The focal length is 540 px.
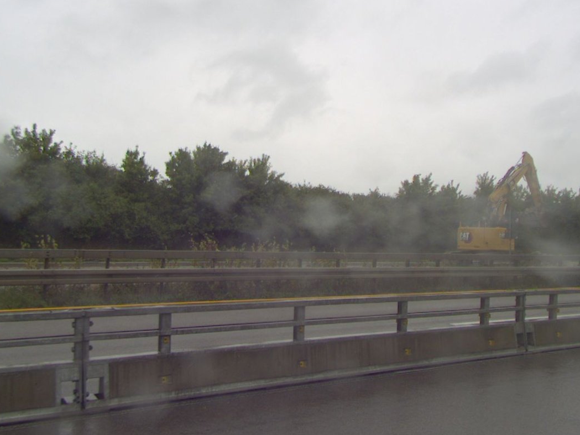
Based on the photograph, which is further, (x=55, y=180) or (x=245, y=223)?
(x=245, y=223)

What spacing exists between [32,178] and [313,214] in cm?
2203

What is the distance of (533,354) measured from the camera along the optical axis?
7.94 m

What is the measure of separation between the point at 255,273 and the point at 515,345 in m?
7.45

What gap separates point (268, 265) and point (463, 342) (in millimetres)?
7573

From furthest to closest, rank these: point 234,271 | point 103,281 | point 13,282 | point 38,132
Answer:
point 38,132 → point 234,271 → point 103,281 → point 13,282

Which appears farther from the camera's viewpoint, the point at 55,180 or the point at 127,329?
the point at 55,180

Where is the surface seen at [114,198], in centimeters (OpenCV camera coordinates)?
(-1184, -125, 3601)

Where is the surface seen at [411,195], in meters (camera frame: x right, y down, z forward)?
(11.86, -2.03, 54.49)

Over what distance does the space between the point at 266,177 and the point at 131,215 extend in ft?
38.7

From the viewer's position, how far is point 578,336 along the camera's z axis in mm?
8399

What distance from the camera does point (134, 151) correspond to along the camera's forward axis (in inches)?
1509

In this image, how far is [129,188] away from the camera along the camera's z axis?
125 ft

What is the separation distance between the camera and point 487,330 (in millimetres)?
7340

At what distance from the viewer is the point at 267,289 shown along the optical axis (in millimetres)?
14225

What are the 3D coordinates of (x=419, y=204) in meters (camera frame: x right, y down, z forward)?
(12.68, -1.18, 54.93)

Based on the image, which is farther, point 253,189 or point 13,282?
point 253,189

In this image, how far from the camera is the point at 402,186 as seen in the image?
5519cm

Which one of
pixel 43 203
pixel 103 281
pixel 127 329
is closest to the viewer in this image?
pixel 127 329

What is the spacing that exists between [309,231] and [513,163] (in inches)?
632

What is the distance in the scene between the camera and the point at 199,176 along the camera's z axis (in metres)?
39.4

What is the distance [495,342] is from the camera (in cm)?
740

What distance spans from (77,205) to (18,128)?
6.09m
